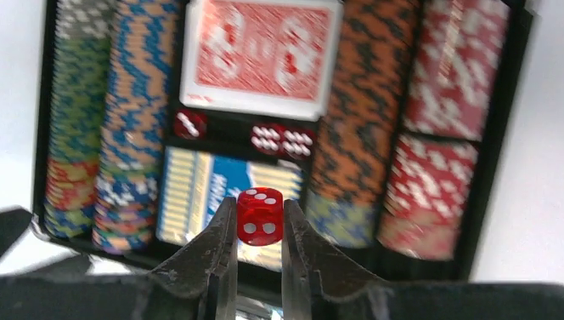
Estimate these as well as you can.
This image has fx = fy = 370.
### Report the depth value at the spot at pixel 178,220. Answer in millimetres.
approx. 244 millimetres

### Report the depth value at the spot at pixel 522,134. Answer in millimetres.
approx. 224 millimetres

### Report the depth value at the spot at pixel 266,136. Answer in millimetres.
approx. 228 millimetres

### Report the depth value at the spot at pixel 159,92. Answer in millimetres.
approx. 233 millimetres

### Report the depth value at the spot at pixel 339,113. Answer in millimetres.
approx. 202 millimetres

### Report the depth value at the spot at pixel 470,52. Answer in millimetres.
approx. 183 millimetres

